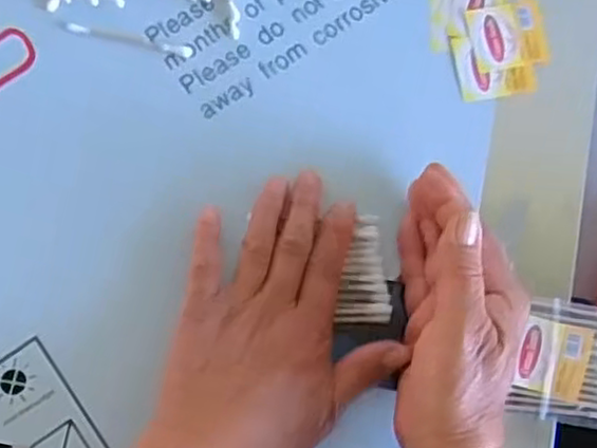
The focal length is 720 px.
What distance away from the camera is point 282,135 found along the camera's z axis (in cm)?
42.8

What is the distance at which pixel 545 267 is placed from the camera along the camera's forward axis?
1.334 ft

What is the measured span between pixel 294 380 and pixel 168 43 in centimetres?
21.5

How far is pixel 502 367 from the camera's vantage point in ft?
1.037

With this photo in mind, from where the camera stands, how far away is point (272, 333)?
14.32 inches

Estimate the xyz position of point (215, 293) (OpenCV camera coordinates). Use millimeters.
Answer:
(-44, 37, 377)

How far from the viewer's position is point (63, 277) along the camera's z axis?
0.414 m

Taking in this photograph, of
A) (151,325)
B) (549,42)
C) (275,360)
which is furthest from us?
(549,42)

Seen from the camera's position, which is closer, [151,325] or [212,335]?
[212,335]

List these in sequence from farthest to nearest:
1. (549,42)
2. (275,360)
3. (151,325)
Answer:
(549,42), (151,325), (275,360)

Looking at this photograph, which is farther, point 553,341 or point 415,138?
point 415,138

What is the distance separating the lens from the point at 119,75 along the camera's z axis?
0.433 metres

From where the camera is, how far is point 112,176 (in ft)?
1.382

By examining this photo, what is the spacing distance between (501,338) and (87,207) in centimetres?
24.2

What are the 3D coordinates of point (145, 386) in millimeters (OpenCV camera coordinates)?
(-85, 90, 390)

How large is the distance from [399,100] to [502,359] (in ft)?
0.594

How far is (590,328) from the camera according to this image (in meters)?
0.383

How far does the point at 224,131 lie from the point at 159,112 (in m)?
0.039

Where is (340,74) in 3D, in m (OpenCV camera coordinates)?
(0.025, -0.086, 0.440)

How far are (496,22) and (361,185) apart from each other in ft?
0.411

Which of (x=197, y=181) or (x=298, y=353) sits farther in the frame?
(x=197, y=181)

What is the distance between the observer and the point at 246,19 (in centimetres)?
44.4

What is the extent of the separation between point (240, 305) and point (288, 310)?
0.025 metres
